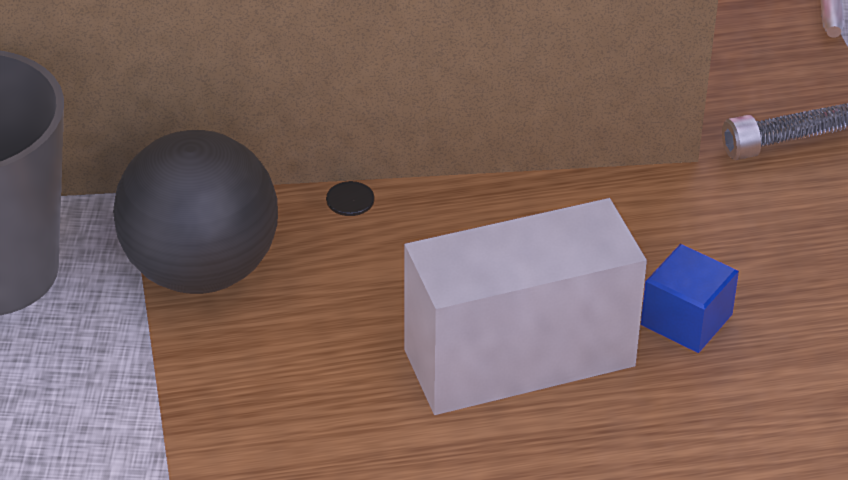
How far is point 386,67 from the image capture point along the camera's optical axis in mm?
895

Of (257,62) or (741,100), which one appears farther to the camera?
(741,100)

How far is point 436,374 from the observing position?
820mm

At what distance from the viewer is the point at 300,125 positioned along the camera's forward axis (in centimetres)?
91.2

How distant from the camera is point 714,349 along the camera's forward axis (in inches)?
33.95

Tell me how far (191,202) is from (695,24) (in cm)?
22.5

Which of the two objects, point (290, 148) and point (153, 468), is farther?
point (290, 148)

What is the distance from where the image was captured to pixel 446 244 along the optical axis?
0.821 metres

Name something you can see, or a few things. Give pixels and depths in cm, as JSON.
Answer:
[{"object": "bolt", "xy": [779, 129], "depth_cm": 94.3}]

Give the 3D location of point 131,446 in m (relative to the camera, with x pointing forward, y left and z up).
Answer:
(0.824, 0.113, -0.080)

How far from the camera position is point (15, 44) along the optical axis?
87.0cm

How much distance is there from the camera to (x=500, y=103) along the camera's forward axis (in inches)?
35.97

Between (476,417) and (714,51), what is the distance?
0.259 metres

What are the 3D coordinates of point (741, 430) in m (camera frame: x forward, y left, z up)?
(0.831, -0.123, -0.074)

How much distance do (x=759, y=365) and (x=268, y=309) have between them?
20.0cm

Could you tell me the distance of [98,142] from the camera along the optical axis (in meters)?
0.909

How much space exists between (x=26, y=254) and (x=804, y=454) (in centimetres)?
31.6

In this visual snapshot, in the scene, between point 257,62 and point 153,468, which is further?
point 257,62
